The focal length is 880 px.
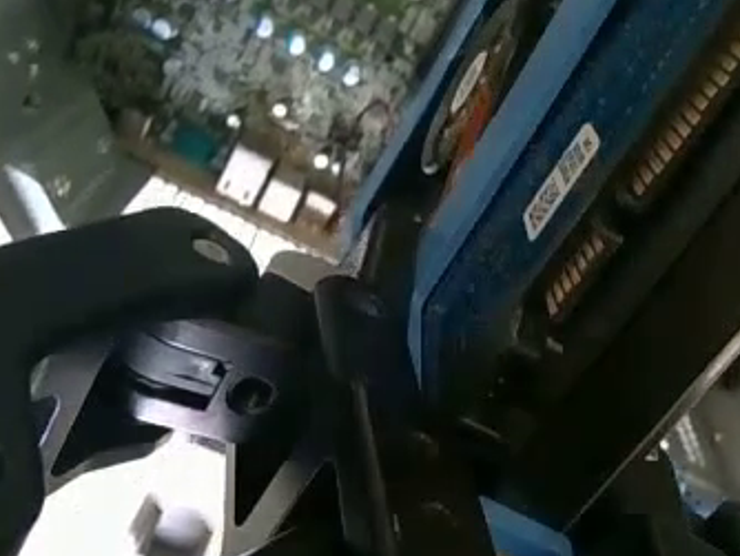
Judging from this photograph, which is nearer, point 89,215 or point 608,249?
point 608,249

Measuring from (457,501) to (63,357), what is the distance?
0.043 meters

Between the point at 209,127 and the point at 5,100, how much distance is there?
110 mm

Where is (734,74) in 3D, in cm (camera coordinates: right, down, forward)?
(3.7, -2.1, 8.7)

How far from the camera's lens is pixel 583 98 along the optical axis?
0.110 meters

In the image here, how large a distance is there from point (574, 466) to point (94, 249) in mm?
62

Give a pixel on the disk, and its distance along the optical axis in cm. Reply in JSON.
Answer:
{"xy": [619, 138], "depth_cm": 9.7}

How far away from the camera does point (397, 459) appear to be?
0.291 ft

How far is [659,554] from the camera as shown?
0.311 ft

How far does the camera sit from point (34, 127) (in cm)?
34.3

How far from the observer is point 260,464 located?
0.374ft

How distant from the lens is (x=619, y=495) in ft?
0.356

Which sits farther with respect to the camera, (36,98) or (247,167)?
(247,167)

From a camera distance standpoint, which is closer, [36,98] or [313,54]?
[36,98]

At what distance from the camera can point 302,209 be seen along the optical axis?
0.421m

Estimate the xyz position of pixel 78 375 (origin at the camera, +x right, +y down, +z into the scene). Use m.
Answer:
(-0.031, 0.010, 0.096)

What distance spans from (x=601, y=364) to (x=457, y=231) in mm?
36

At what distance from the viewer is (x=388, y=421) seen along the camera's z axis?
95mm
